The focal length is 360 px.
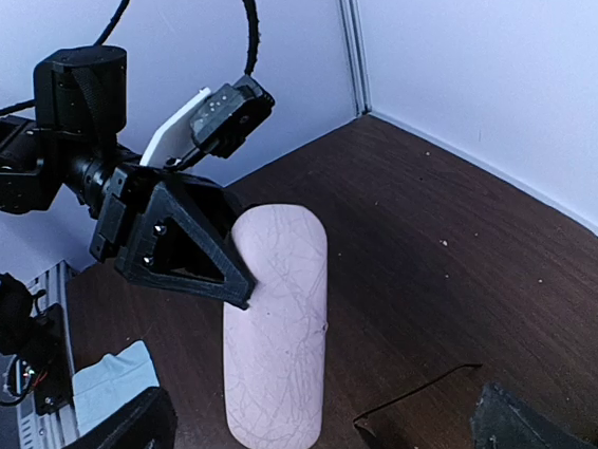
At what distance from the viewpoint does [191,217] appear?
0.193m

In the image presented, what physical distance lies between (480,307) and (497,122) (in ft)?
1.030

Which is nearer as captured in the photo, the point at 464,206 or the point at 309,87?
the point at 464,206

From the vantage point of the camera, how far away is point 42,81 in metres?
0.198

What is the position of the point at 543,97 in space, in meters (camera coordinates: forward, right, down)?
(0.402, 0.344, -0.180)

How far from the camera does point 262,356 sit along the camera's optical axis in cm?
19.3

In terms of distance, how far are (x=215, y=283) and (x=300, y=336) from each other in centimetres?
5.6

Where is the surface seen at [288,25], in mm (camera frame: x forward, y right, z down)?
(617, -23, -380)

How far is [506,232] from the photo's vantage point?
1.426ft

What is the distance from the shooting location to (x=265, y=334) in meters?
0.194

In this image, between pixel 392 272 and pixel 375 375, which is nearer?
pixel 375 375

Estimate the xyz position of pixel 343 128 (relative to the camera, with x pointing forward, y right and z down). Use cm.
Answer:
(71.6, 9.1, -19.8)

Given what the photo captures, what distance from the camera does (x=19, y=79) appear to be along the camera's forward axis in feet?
1.350

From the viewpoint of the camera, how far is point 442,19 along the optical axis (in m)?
0.485

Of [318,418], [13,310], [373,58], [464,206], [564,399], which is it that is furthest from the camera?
[373,58]

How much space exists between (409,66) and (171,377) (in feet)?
2.106

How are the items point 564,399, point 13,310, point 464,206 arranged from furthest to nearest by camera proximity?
point 464,206 → point 13,310 → point 564,399

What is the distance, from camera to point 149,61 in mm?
520

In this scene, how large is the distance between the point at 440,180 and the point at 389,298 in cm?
23.7

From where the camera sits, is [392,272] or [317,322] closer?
[317,322]

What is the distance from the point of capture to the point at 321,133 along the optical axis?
0.788 meters

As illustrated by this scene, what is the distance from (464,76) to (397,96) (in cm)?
18.3

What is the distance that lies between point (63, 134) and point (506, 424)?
0.298 metres
